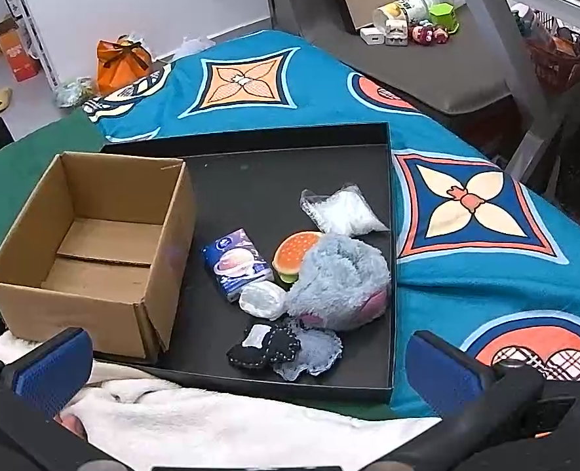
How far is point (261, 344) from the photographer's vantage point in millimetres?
414

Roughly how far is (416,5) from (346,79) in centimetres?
31.7

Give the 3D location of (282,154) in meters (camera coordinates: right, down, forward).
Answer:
(-0.009, -0.103, 0.614)

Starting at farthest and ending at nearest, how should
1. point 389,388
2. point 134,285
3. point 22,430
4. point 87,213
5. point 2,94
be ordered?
1. point 2,94
2. point 87,213
3. point 134,285
4. point 389,388
5. point 22,430

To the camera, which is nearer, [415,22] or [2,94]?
[415,22]

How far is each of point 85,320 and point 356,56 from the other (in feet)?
2.244

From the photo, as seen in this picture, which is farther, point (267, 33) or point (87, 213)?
point (267, 33)

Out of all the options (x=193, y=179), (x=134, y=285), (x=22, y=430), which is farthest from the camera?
(x=193, y=179)

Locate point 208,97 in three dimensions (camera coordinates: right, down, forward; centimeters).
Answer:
(-12.9, -22.1, 75.4)

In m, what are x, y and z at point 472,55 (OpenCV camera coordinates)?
(0.334, -0.319, 0.798)

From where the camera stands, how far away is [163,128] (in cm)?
71.5

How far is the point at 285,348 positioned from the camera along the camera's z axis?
40.4cm

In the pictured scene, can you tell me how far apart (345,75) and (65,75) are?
1.240 m

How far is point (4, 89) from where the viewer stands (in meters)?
1.868

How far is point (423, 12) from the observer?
877mm

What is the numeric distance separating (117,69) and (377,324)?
137.6cm

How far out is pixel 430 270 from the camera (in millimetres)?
469

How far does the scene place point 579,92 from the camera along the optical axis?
2.690 ft

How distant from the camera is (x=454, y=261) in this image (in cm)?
47.2

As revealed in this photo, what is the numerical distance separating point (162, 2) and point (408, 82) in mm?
1210

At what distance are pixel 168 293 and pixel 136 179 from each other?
14.9 cm

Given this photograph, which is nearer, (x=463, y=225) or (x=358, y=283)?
(x=358, y=283)

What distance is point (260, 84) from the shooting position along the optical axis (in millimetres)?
752
